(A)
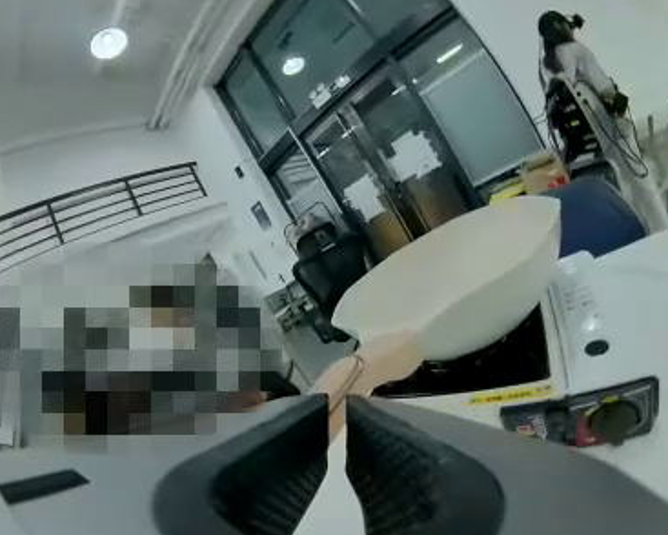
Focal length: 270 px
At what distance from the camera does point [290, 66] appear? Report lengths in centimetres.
332
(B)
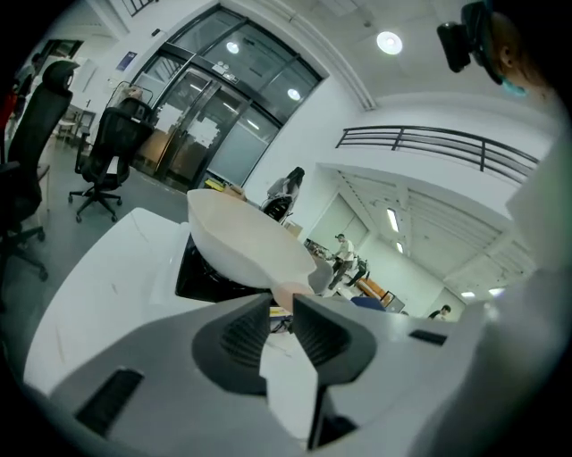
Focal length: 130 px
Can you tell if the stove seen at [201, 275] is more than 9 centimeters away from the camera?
Yes
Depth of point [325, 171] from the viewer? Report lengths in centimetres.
327
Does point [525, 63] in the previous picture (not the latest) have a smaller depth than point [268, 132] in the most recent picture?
Yes
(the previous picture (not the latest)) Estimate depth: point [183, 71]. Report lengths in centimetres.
352
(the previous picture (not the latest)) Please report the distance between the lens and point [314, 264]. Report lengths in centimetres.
164
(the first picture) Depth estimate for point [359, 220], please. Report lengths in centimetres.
365
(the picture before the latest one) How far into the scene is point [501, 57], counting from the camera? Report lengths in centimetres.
188
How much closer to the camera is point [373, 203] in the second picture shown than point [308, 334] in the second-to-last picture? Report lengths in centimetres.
93
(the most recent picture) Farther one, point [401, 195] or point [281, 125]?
point [281, 125]
